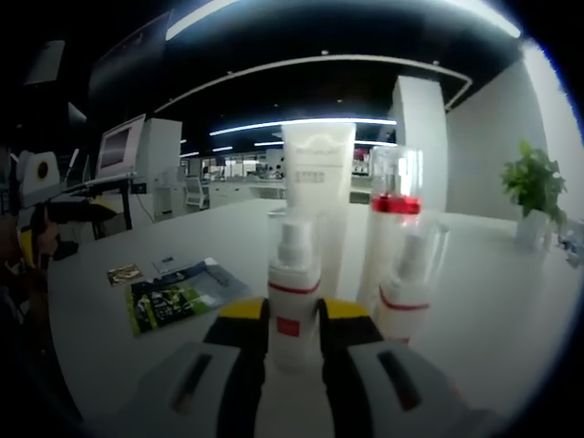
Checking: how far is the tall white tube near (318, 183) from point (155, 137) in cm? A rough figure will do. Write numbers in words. Four hundred eighty-seven centimetres
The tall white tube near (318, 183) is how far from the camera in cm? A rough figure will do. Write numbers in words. Fourteen centimetres
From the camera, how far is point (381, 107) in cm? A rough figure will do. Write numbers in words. Three hundred twenty-five centimetres
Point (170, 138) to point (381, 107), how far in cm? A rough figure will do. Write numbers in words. Four hundred eighty-nine centimetres
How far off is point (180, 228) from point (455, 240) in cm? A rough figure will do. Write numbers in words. Eighty-one centimetres
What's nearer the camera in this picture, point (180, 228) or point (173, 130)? Point (180, 228)
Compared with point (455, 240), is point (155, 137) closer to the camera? Nope
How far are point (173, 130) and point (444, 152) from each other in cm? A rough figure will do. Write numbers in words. Five hundred forty-eight centimetres
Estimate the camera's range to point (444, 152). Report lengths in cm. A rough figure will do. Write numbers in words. One hundred ninety centimetres
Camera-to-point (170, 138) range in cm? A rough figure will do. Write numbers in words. Three hundred seventy centimetres
